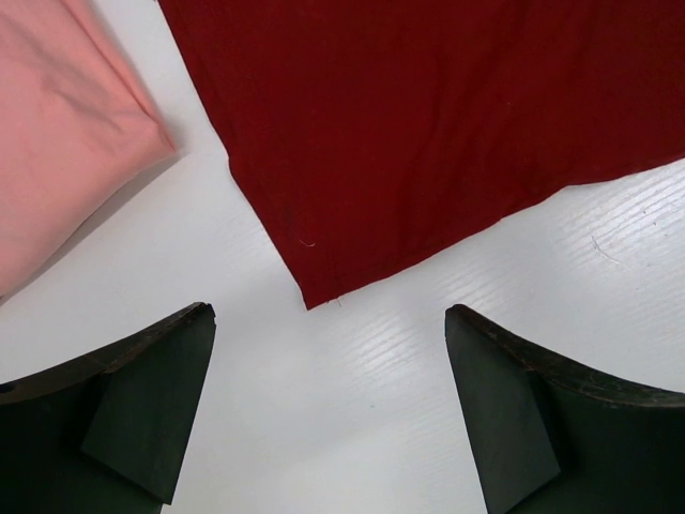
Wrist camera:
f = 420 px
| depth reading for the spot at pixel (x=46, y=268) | 29.9cm. |
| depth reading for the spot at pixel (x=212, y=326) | 15.1cm. |
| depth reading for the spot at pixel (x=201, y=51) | 25.0cm. |
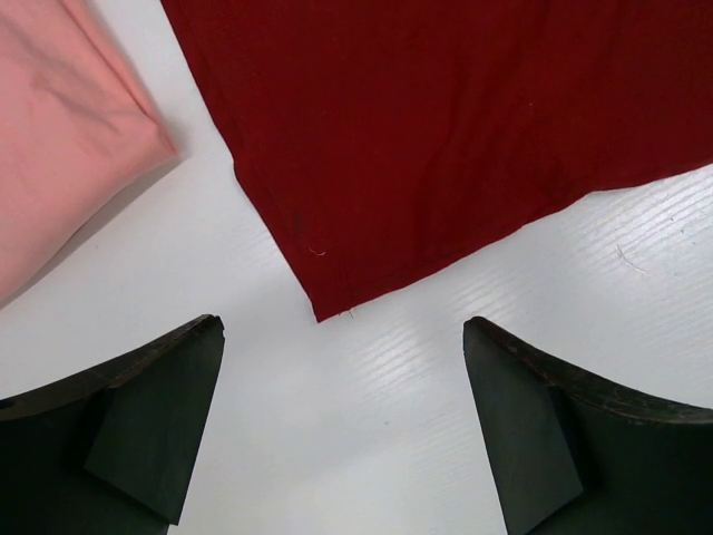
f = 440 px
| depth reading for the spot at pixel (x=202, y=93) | 24.8cm. |
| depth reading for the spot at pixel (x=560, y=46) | 21.8cm. |
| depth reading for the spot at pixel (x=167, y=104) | 25.6cm. |
